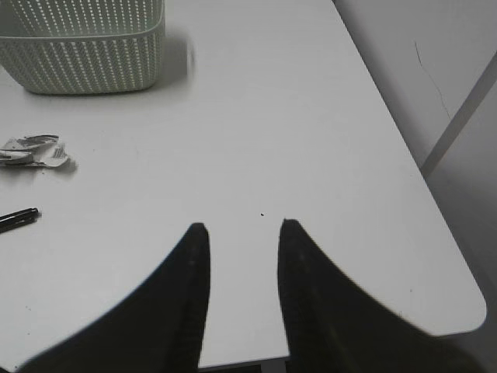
Q: Advance the TCP 10 cm along its approach direction: would it remain short of the black pen? Answer yes or no.
A: Yes.
Q: What is the depth gap between the gripper fingertips and the basket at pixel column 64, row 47, along the approach direction only, in centimeters?
A: Approx. 34.6 cm.
Q: Is the black pen positioned to the left or right of the gripper in this frame?
A: Left.
Q: On which side, left or right, of the fingers is the basket?
A: Left.
